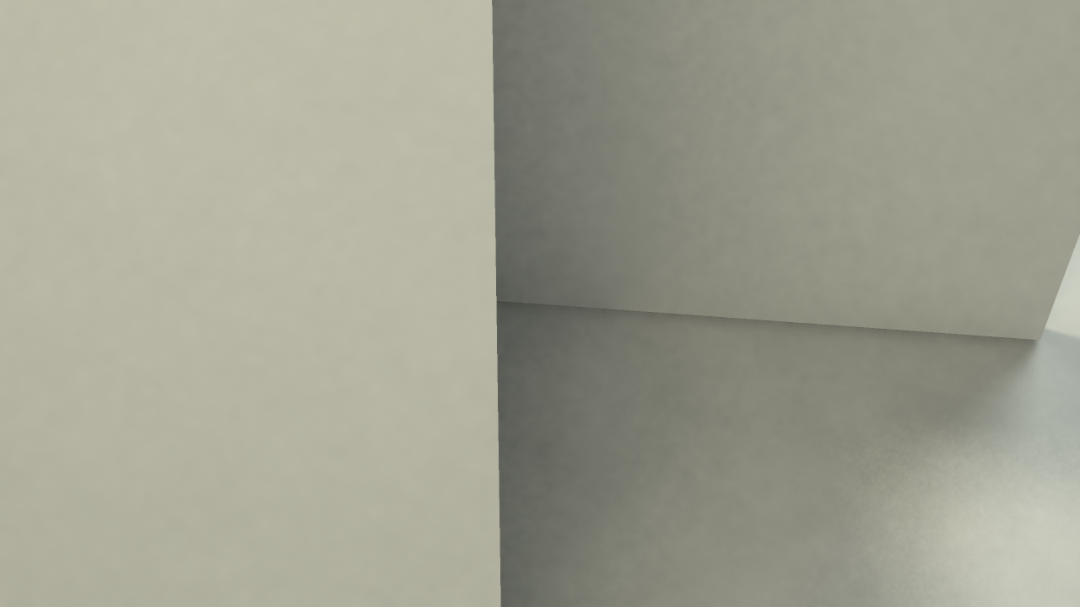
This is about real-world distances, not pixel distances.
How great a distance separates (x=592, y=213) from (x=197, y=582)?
38.8 cm

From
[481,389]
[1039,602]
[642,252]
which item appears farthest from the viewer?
[642,252]

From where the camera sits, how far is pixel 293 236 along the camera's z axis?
1.300 ft

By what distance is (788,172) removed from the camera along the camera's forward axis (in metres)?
0.807

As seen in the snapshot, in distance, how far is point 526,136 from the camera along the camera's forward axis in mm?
805

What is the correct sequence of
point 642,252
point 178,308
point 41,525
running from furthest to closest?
point 642,252 → point 41,525 → point 178,308

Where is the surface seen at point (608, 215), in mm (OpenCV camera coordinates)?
(38, -49, 841)

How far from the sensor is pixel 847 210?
32.39 inches

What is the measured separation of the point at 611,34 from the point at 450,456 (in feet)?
1.127

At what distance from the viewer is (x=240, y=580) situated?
1.677 feet

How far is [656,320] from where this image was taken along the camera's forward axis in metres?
0.894

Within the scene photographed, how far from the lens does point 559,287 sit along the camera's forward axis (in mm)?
886

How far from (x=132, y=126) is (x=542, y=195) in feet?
1.570

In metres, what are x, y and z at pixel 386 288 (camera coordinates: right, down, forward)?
(-0.042, -0.004, 0.412)

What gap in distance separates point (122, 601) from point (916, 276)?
50.3cm

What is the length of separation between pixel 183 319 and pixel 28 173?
6.2 cm

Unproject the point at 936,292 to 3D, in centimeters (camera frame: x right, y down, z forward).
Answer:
(22.6, -0.6, 86.2)

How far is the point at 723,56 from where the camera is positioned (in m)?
0.756

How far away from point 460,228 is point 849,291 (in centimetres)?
51.1

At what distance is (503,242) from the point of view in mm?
864

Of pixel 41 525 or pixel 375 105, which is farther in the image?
pixel 41 525
